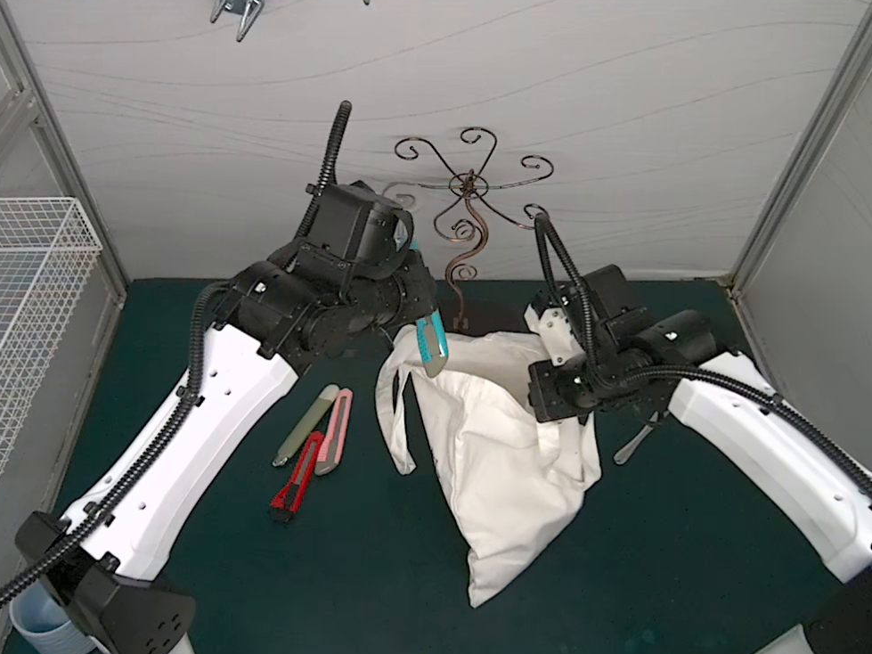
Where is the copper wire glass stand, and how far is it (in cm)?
(467, 213), 95.5 cm
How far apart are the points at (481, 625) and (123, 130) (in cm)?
90.0
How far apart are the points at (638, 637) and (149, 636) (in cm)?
63.4
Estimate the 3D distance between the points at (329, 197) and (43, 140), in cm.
70.9
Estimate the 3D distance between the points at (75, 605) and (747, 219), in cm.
117.2
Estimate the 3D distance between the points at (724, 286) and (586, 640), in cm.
76.5
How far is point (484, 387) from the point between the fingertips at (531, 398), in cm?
8.9
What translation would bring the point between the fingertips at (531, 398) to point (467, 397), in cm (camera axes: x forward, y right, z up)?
-5.5, -8.6, 0.6
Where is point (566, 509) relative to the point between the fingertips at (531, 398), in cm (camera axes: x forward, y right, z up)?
2.2, 4.9, -14.4
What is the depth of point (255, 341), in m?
0.472
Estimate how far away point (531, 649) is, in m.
0.827
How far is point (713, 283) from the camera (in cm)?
127.1
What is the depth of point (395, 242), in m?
0.542
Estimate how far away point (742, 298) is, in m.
1.283
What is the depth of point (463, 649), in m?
0.826
